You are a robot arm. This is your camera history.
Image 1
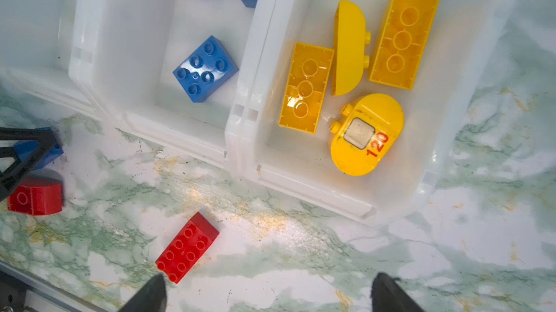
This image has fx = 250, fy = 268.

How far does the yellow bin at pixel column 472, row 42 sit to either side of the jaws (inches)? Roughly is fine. Right by 4 inches.
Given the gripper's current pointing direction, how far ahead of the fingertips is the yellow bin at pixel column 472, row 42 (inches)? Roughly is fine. 3 inches.
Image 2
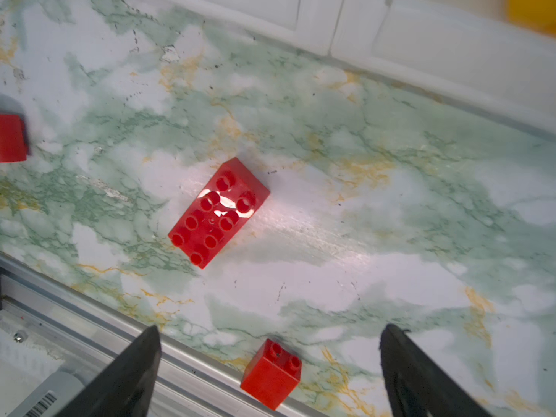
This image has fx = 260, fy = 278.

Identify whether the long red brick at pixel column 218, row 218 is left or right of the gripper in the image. Left.
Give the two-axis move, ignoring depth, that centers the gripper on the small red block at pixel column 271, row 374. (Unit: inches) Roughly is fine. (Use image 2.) Right by 0 inches; down by 4 inches.
